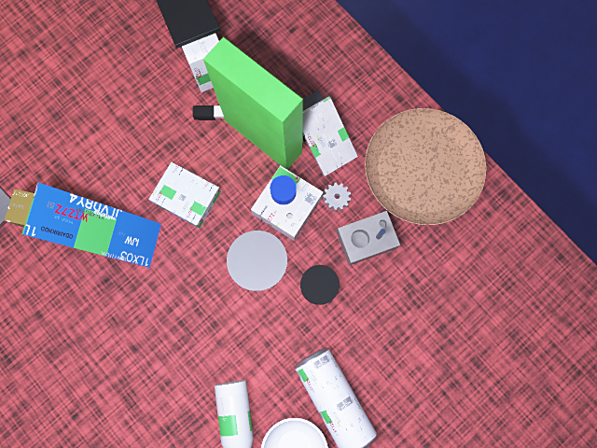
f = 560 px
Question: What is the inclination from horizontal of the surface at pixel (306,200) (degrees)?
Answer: 0 deg

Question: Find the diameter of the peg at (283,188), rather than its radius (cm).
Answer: 3.6 cm

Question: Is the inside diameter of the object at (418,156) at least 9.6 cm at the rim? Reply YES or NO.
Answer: YES

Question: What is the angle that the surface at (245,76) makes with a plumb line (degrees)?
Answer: 90 deg

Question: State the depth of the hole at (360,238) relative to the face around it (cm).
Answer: 1.9 cm

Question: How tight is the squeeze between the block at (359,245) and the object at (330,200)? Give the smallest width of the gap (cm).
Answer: 2.7 cm

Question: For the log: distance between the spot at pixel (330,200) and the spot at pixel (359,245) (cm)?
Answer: 7.7 cm

